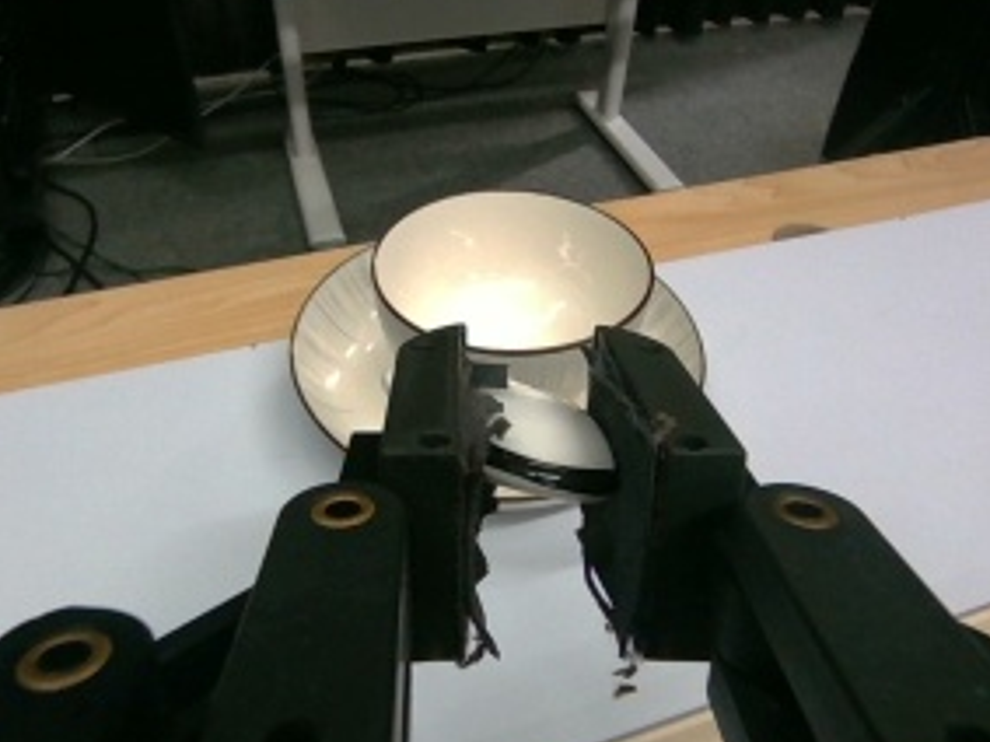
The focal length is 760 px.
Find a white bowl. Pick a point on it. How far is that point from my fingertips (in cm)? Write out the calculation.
Where the fingertips would meet: pixel (523, 418), depth ≈ 11.4 cm
White bowl: pixel (522, 267), depth ≈ 35.5 cm
Forward = object depth - fingertip depth = 35.5 - 11.4 = 24.1 cm
Right of the fingertips ≈ 2.0 cm
Down from the fingertips ≈ -5.4 cm
Total distance = √(forward² + right² + down²) = √(24.1² + 2.0² + (-5.4)²) = 24.8 cm
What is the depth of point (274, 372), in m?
0.365
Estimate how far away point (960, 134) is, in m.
1.405
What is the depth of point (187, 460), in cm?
32.6
